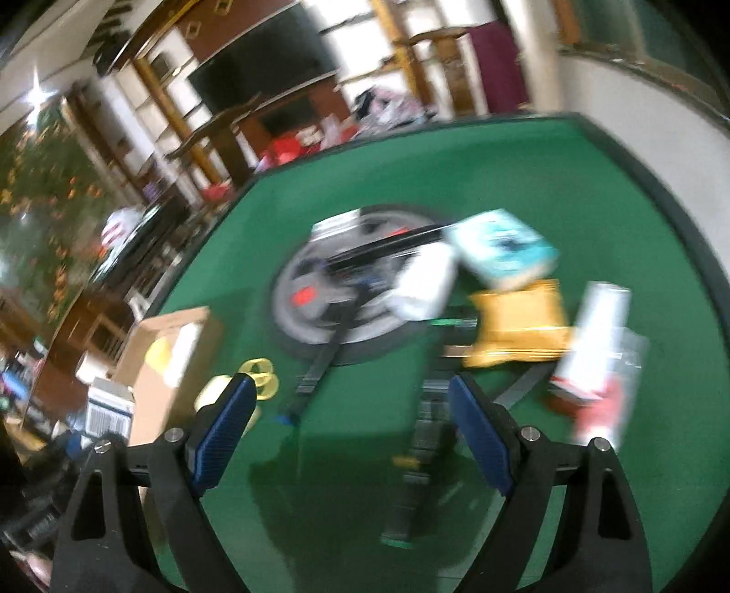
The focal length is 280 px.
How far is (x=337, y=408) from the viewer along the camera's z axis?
0.199 m

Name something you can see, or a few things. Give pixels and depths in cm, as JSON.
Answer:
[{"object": "yellow packet", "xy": [520, 328], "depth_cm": 14.4}, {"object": "teal box", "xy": [502, 248], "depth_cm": 17.7}, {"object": "white tube", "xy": [424, 284], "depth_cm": 20.2}]

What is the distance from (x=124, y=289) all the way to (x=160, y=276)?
3.396 ft

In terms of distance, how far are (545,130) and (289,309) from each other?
516mm

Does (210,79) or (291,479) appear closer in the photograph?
(291,479)

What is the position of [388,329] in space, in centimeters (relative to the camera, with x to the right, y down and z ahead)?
(3.1, 2.3, 22.6)

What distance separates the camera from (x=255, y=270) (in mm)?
372

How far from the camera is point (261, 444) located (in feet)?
0.658

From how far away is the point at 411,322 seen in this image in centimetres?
22.2

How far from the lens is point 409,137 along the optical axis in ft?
1.607

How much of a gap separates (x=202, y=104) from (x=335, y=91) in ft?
3.812

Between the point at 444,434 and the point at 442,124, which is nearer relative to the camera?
the point at 444,434

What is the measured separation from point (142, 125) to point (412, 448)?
10.880 feet

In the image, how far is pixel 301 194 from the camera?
0.483 m

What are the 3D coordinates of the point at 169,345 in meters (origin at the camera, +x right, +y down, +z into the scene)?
(-0.232, 0.056, 0.304)

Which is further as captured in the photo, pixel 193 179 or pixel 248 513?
pixel 193 179

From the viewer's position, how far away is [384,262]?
11.00 inches

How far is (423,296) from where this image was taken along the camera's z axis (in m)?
0.196
